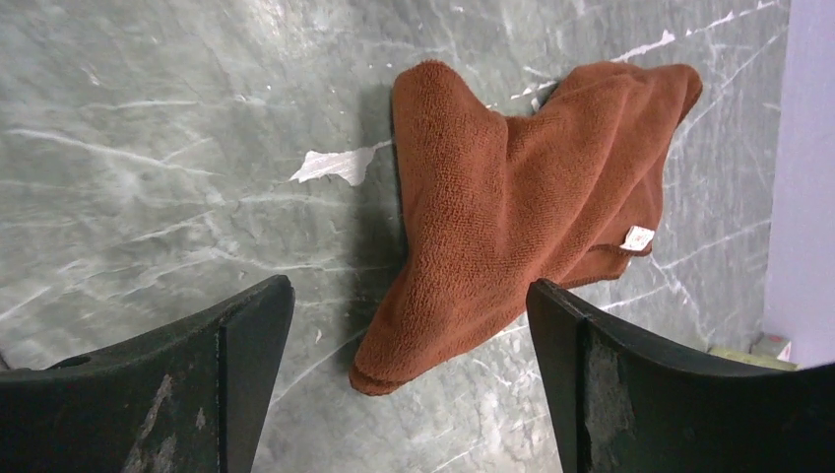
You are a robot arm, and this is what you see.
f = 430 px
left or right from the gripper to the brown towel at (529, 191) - right
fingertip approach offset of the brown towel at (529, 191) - 2.4 inches
